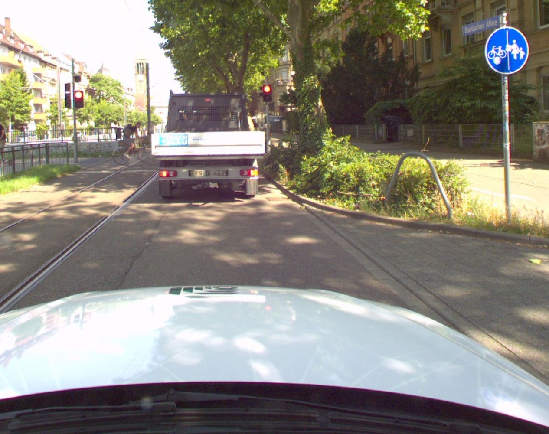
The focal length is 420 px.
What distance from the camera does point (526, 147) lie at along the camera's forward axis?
44.8ft

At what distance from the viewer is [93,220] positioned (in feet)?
21.7

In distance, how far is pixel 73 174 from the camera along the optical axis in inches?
505

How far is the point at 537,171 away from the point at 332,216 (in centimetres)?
638

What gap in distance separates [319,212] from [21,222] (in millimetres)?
4894

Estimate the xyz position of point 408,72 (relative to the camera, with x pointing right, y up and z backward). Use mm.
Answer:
(8325, 9128, -27419)

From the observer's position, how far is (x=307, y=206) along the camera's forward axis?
7935 millimetres

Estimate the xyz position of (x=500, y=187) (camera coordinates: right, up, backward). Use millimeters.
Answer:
(4276, 656, -9220)

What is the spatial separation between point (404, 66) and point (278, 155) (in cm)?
1867

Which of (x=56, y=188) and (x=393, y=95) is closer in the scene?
(x=56, y=188)

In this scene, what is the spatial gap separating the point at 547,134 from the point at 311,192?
725 centimetres

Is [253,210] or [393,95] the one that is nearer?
[253,210]

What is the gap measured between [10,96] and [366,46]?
38286mm

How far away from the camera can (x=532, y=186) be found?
9338 mm

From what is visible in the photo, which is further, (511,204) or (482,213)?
(511,204)

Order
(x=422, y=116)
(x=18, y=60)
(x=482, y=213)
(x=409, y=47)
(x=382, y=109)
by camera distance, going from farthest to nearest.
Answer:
(x=18, y=60), (x=409, y=47), (x=382, y=109), (x=422, y=116), (x=482, y=213)

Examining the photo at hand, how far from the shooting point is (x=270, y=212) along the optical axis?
24.5 feet

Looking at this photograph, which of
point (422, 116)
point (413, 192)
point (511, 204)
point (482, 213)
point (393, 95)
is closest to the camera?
point (482, 213)

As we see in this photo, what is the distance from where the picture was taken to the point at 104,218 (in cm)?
694

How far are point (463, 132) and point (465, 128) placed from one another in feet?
5.54

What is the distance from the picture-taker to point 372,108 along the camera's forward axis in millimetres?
24123

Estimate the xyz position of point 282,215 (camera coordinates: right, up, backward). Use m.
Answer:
(0.07, 0.05, -7.25)

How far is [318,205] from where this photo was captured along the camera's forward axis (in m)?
7.73
